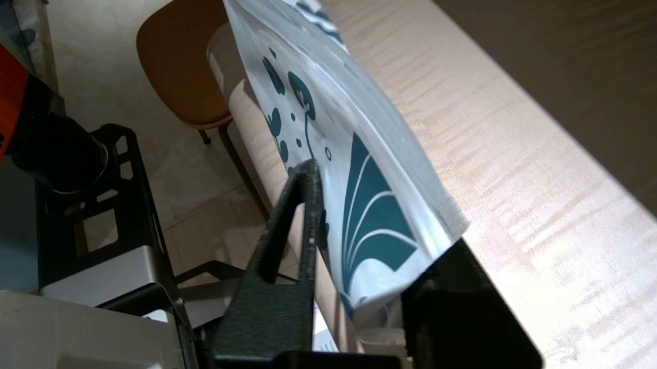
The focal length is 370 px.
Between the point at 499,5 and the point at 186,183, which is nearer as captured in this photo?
the point at 499,5

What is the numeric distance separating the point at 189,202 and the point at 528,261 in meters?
1.154

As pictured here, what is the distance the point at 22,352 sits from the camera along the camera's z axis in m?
0.218

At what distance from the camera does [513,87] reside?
0.291 meters

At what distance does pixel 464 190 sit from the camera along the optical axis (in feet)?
0.852

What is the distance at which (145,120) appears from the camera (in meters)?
1.437

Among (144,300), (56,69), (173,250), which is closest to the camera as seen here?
(144,300)

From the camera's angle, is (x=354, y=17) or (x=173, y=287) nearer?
(x=354, y=17)

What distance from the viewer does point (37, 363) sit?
0.225 m

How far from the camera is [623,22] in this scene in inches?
11.94

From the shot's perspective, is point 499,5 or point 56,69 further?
point 56,69

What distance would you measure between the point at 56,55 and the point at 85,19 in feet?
0.785

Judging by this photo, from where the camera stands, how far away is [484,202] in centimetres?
25.4

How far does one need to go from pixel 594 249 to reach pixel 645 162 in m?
0.076

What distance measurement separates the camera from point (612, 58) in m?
0.289

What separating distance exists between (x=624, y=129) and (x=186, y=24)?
2.862 ft

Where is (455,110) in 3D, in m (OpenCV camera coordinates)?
(0.098, -0.058, 0.290)

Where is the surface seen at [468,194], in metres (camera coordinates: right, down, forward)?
(0.097, 0.007, 0.258)

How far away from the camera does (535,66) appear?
29.7 centimetres

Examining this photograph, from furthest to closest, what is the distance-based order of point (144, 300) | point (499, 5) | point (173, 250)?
point (173, 250) → point (144, 300) → point (499, 5)

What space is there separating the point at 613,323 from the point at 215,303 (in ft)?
2.353

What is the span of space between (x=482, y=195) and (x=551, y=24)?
175 mm

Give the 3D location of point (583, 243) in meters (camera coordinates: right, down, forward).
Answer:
(0.160, 0.037, 0.232)
